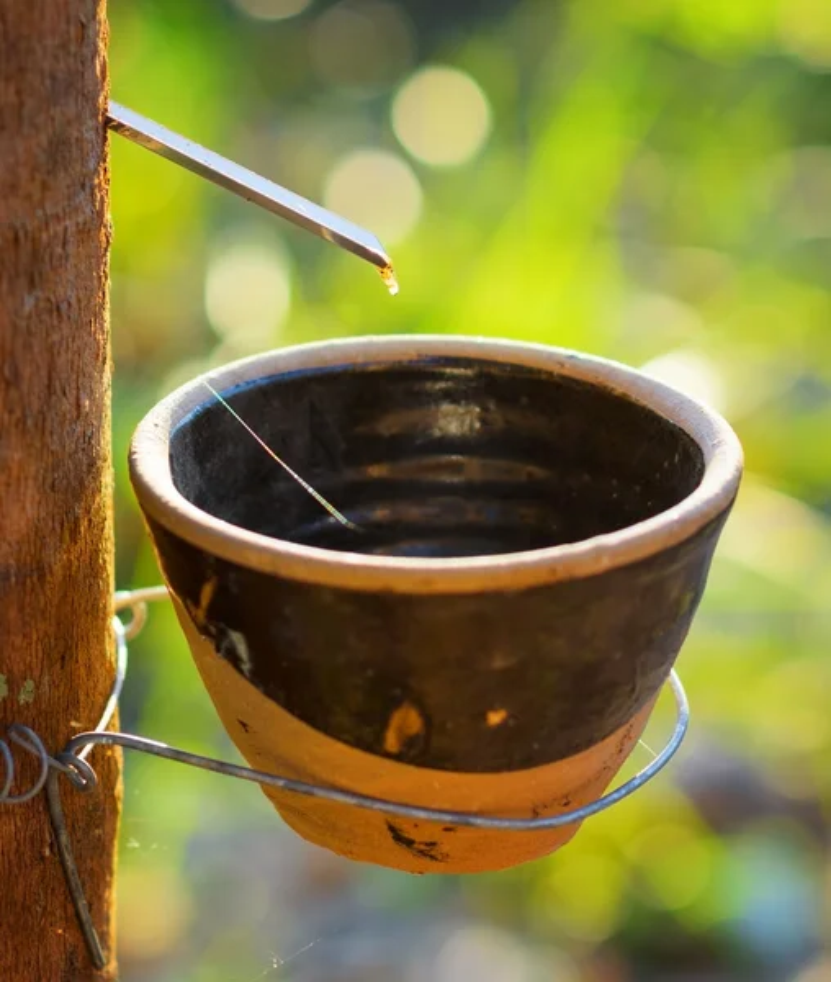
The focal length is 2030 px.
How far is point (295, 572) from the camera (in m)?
0.404
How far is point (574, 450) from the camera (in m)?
0.503
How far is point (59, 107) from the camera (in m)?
0.407
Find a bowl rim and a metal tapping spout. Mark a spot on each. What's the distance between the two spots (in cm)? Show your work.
Bowl rim: pixel (434, 570), depth ≈ 39.9 cm
Metal tapping spout: pixel (251, 187), depth ≈ 42.9 cm
Offset across the image ≈ 8.8 cm
Depth offset = 42.9 − 39.9 = 3.0 cm
Distance = √(offset across the image² + depth offset²) = √(8.8² + 3.0²) = 9.3 cm
